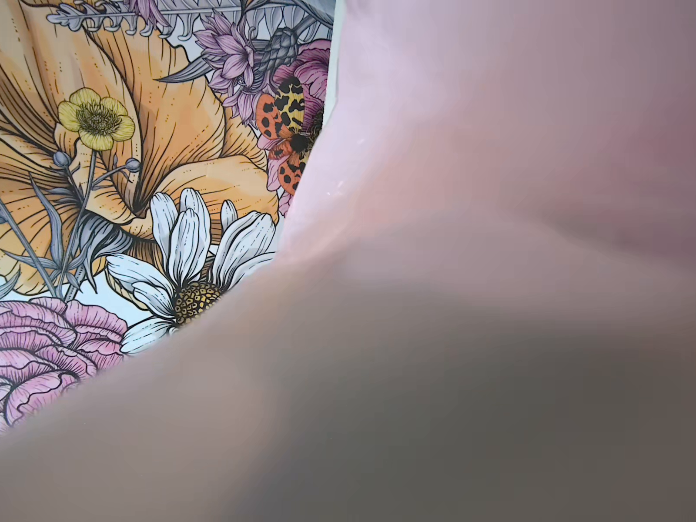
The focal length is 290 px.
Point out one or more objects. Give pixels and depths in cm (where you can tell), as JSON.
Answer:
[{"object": "yellow buttercup", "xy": [95, 118], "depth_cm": 32.7}, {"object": "white daisy", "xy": [192, 252], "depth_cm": 39.8}, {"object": "orange-black moth", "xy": [286, 122], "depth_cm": 43.7}, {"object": "plastic bag", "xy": [516, 203]}, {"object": "pink peony", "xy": [20, 353], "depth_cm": 32.2}, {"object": "printed orange flower", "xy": [182, 135], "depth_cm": 37.1}]

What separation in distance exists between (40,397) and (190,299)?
198mm

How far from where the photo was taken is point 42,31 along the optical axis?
0.977 ft

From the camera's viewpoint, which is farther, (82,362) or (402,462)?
(82,362)

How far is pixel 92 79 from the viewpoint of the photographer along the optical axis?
1.055 feet

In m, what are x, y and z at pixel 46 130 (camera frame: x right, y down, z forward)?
(-0.322, -0.130, 0.308)

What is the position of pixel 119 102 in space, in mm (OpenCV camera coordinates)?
(-262, -169, 336)

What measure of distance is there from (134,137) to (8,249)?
174mm

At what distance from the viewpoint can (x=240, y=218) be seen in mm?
424

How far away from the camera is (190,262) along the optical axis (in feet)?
1.31

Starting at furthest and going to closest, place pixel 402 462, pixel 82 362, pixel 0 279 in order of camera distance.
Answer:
1. pixel 82 362
2. pixel 0 279
3. pixel 402 462

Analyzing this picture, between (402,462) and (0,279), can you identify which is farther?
(0,279)

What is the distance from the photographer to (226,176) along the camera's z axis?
406 millimetres

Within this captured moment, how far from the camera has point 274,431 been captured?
0.233ft

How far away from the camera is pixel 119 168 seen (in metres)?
0.34

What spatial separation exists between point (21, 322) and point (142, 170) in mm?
210

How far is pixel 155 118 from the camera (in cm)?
35.5

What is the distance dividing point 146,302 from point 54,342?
0.342ft
